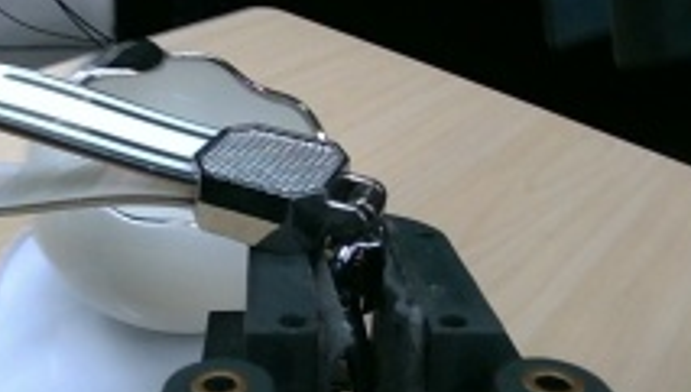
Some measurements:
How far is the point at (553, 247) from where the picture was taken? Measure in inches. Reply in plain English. In this image, the depth of the point at (553, 247) is roughly 17.1 inches.
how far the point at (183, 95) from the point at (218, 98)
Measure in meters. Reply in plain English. Between the point at (183, 95) and the point at (218, 98), the distance is 0.024 meters.
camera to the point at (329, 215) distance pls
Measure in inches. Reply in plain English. The estimated depth of the point at (329, 215) from the camera is 4.0 inches.
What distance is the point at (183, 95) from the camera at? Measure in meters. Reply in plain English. The z-distance from the camera to the point at (183, 95) is 0.311 meters.
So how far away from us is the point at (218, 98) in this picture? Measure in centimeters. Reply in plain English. The distance between the lens and the point at (218, 98) is 33.1 centimeters.
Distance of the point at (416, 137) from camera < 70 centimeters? yes
